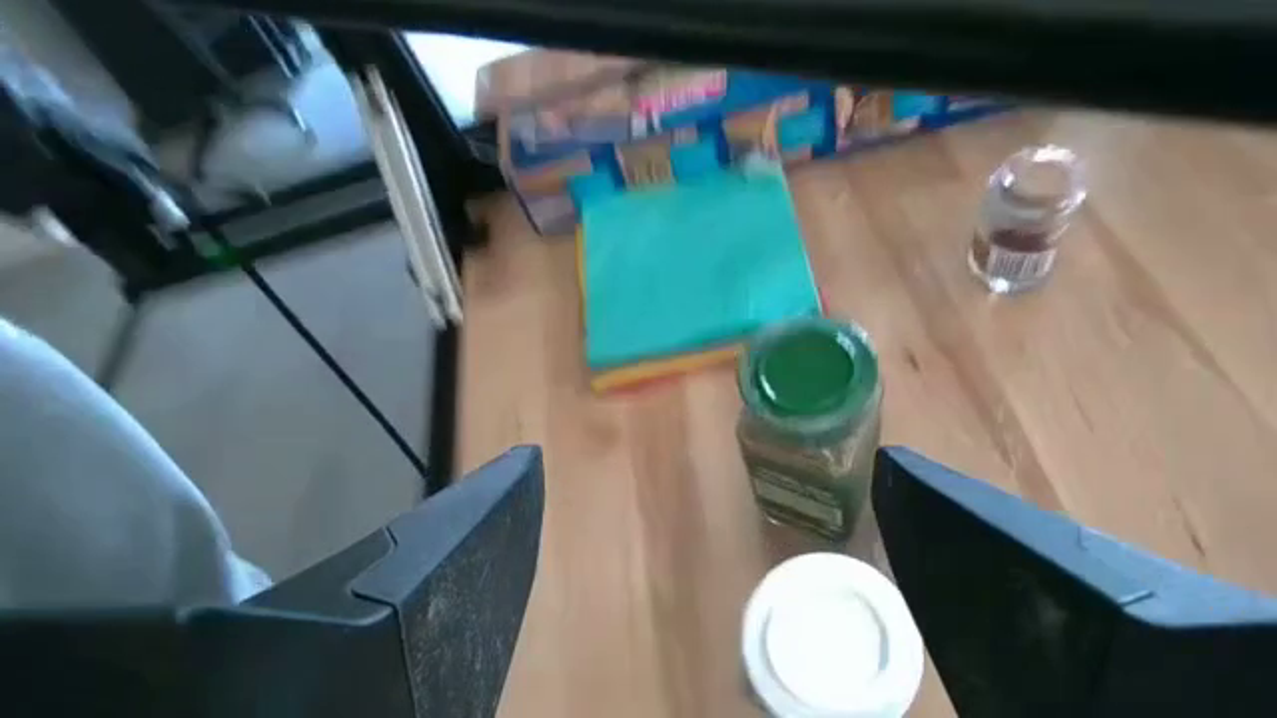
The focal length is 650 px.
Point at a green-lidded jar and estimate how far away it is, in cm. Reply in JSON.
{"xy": [809, 425], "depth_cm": 19.7}
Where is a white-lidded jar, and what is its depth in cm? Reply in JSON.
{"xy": [829, 633], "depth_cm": 16.4}
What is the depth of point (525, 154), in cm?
39.3
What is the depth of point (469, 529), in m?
0.07
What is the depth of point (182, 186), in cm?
52.8
